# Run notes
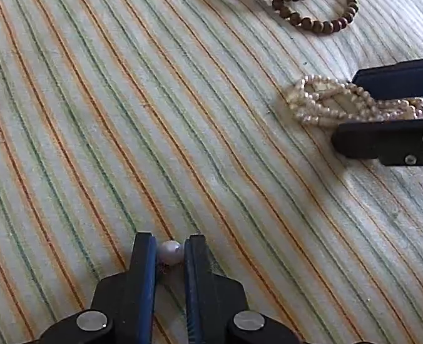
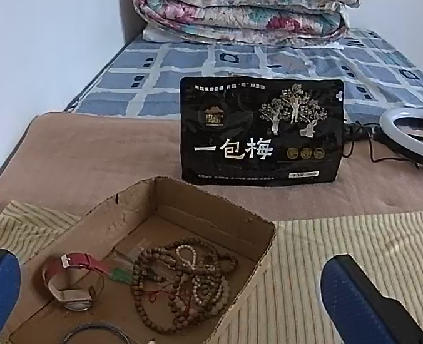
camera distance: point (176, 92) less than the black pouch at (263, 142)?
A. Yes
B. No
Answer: B
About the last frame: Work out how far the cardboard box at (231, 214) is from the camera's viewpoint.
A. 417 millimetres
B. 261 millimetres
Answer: A
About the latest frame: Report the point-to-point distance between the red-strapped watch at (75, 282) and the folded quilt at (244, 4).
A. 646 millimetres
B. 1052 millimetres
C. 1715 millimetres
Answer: B
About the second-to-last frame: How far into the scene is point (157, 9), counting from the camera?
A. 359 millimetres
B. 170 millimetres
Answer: B
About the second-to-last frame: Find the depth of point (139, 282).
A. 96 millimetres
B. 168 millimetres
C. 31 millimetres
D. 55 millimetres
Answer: A
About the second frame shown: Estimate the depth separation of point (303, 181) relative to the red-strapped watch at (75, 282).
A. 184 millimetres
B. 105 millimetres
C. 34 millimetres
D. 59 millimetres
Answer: A
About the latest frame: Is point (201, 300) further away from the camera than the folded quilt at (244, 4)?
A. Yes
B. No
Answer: B
